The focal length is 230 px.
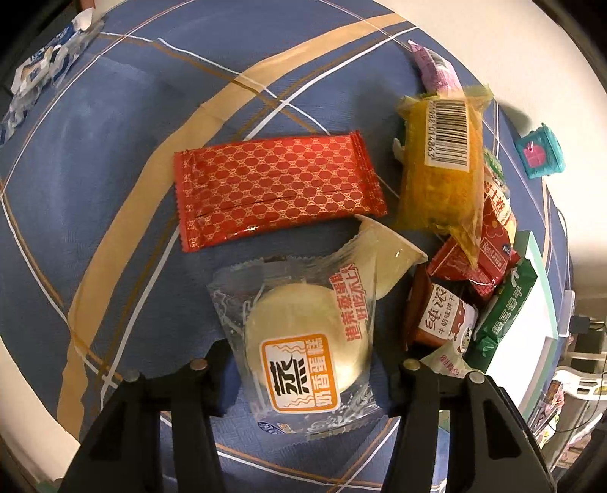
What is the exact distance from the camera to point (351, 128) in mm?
145

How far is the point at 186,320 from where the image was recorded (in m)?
0.112

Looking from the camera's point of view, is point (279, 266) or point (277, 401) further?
point (279, 266)

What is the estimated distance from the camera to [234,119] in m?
0.125

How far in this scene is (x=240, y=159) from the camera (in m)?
0.117

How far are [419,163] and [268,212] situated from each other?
0.281 ft

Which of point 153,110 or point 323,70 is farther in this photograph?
point 323,70

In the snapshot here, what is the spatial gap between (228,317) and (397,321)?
10.5cm

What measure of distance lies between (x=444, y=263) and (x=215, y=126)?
17.5 centimetres

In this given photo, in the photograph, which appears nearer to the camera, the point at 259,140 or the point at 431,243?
the point at 259,140

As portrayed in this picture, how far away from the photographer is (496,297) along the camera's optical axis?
0.407ft

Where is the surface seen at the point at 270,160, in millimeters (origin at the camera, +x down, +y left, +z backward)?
(-56, 18, -121)

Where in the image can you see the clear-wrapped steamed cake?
[304,341]

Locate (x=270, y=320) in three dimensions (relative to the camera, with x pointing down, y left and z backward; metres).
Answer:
(0.023, 0.012, -0.087)

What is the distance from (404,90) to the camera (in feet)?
0.543

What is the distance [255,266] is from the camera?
0.105 metres

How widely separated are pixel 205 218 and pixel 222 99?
0.088 meters

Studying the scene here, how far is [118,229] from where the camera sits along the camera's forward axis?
0.342 ft
